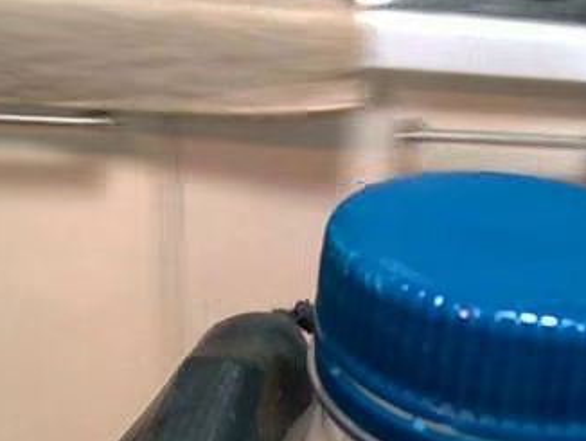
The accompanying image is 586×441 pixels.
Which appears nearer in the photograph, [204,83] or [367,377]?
[367,377]

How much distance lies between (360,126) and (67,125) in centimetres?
22.7

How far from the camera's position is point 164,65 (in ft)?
1.81

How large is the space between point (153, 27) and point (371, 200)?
501 millimetres

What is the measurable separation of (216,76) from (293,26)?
0.07m

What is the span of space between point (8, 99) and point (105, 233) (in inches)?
5.21

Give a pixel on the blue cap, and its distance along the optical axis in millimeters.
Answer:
[525, 296], 55 millimeters

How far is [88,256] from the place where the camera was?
2.121 ft

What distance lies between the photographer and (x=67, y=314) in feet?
2.20

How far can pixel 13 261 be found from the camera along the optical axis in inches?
25.33

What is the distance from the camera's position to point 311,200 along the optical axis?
0.64 m

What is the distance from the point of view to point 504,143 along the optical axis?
615 mm

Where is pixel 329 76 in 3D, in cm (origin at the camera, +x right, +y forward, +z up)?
(2.9, 55.9, 10.7)

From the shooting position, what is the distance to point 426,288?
56 mm

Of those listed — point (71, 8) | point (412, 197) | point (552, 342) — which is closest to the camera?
point (552, 342)

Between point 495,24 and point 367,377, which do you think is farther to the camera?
point 495,24

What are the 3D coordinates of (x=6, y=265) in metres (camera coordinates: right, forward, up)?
(-0.241, 0.645, -0.040)

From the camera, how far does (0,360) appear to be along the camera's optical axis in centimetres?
68.9
